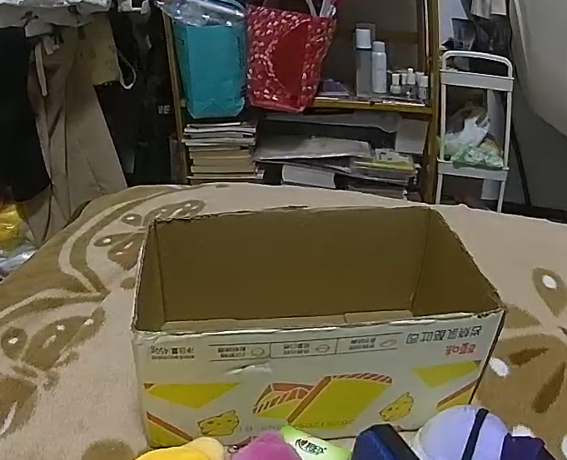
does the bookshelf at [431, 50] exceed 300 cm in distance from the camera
No
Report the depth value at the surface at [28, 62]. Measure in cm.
Looks like 107.9 cm.
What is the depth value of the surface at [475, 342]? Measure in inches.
Close to 12.8 in.
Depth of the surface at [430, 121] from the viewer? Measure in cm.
129.5 cm from the camera.
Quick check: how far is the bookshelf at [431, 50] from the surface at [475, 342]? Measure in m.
About 1.062 m, straight-line.
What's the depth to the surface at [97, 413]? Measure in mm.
Approximately 360 mm.
